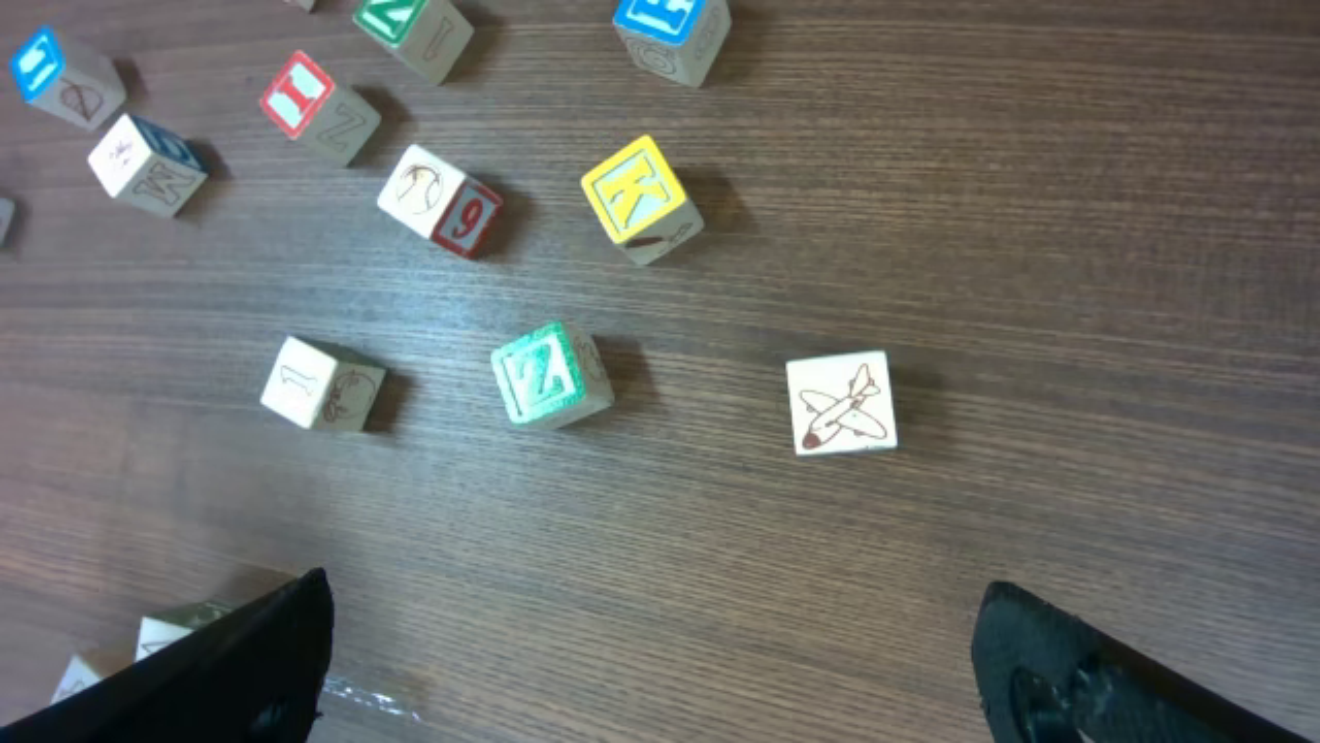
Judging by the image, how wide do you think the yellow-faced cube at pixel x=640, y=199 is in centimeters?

3.0 centimeters

